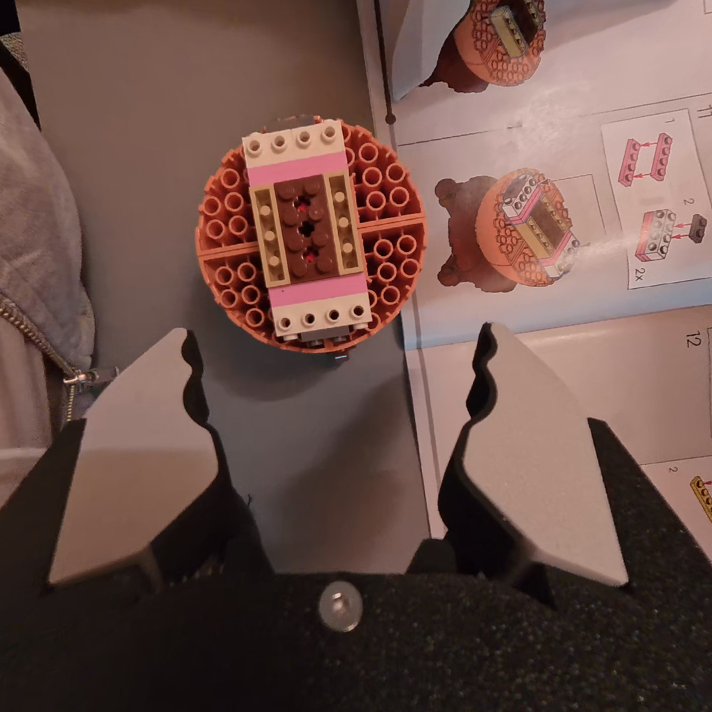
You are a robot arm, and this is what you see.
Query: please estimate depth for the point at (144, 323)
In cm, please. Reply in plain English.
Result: The distance from the camera to the point at (144, 323) is 18.4 cm.
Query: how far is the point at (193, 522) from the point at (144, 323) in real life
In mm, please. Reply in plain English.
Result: The straight-line distance between the point at (144, 323) and the point at (193, 522) is 150 mm.
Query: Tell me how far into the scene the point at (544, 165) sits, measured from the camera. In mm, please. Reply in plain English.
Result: The point at (544, 165) has a depth from the camera of 176 mm.
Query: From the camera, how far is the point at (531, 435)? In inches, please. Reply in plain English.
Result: The point at (531, 435) has a depth from the camera of 3.2 in.
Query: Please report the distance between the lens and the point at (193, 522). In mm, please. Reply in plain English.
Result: In camera coordinates, the point at (193, 522) has a depth of 65 mm.
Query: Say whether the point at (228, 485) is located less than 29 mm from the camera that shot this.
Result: no
